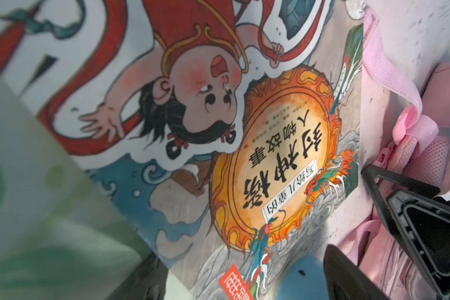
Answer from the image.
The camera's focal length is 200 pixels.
Report the distance the bag at pixel <430, 152> lies ahead of the fingertips along the gripper's heading. (Unit: cm) Use a full sentence.
Answer: Depth-wise, along the approach, the bag at pixel <430, 152> lies in front of the fingers by 14 cm.
What's the horizontal offset of the bag at pixel <430, 152> from the tool tip in this view in cm? Use a full sentence.
Answer: The lateral move that lines the hand up with the bag at pixel <430, 152> is 22 cm to the right.
